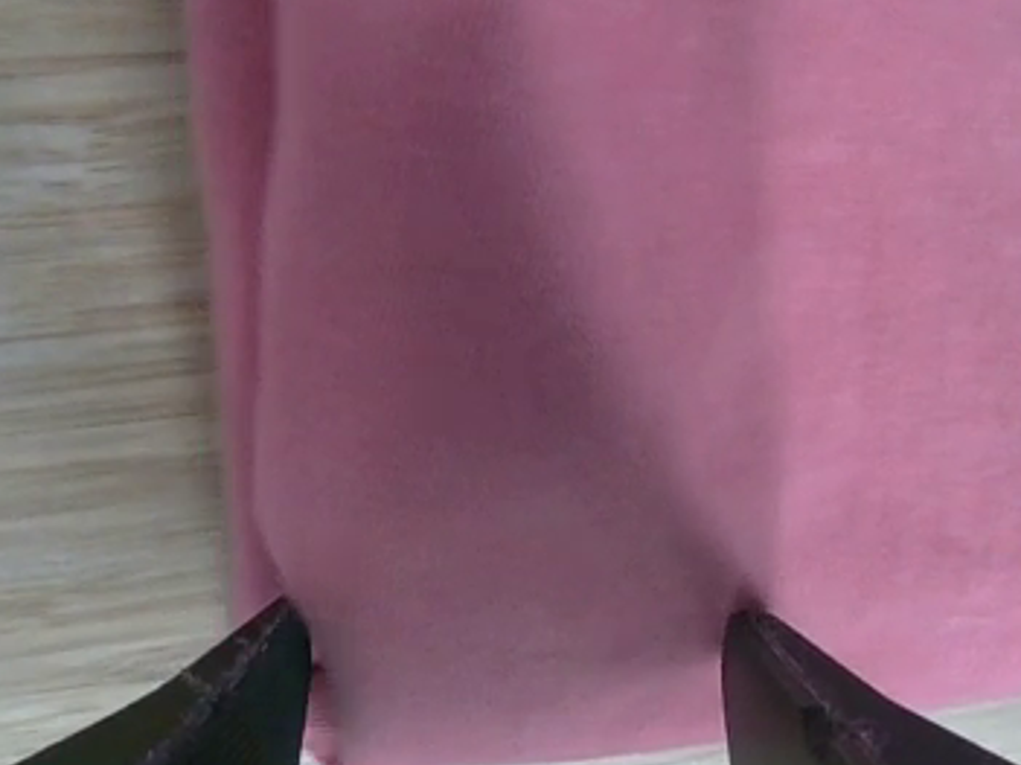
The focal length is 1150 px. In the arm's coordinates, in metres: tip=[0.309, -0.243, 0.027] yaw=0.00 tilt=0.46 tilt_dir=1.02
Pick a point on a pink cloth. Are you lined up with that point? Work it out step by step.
Pink cloth: at (906, 219)
Spot straight below the gripper: (523, 629)
Error right in the picture ≈ 0.045 m
Error up in the picture ≈ 0.052 m
Picture right, in the arm's axes = (cos(yaw), sin(yaw)) = (cos(0.00), sin(0.00)) = (1.000, 0.000)
Picture up, in the arm's axes = (-sin(yaw), cos(yaw)) = (0.000, 1.000)
Move = error right × picture right + error up × picture up = 0.045 × (1.000, 0.000) + 0.052 × (0.000, 1.000) = (0.045, 0.052) m
Target = tip + move = (0.309, -0.243) + (0.045, 0.052) = (0.354, -0.191) m
Length of the move = √(0.045² + 0.052²) = 0.069 m
Lined up (within 0.02 m)? 0.069 ≥ 0.02, so no
